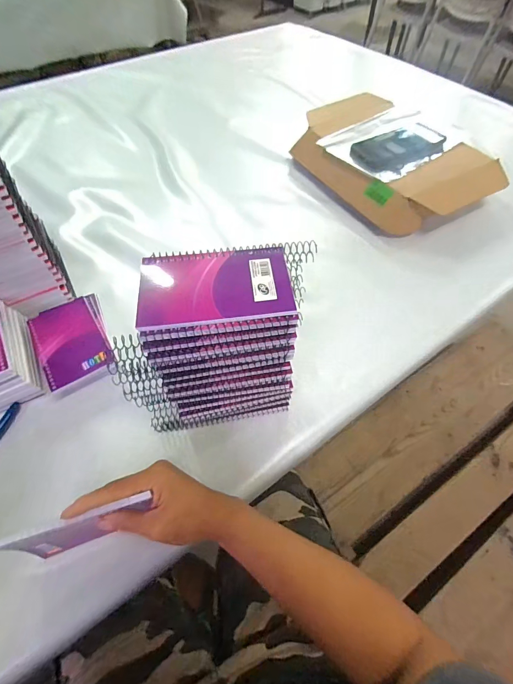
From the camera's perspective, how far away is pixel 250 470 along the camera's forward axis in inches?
14.86

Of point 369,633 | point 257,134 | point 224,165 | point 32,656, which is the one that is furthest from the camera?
point 257,134

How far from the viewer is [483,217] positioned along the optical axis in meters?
0.593

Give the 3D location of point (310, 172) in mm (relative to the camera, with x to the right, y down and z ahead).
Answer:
(112, -349, 676)

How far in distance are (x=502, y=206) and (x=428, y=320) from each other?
1.029 ft

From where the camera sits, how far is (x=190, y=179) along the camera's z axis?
0.705 metres

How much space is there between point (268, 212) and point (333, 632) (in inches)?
24.95

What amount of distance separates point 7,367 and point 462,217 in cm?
73.8

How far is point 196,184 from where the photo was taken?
2.298 ft

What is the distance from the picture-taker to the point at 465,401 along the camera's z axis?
1.077 metres

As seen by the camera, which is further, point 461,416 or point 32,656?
point 461,416

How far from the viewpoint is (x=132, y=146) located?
79.6cm

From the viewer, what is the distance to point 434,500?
3.083 ft

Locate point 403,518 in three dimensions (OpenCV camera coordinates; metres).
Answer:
(0.410, 0.493, 0.918)

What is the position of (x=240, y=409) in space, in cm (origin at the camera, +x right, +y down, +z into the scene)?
(-1.9, 7.9, 38.3)

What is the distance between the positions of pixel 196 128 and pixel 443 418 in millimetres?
1112

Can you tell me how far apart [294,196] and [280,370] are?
46.4 cm

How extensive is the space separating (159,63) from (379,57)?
0.644 m

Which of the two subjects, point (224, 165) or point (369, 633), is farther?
point (224, 165)

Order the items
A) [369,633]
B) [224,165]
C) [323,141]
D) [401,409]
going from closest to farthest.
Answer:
[369,633]
[323,141]
[224,165]
[401,409]

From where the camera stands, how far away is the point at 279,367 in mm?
333

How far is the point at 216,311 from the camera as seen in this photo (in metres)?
0.269
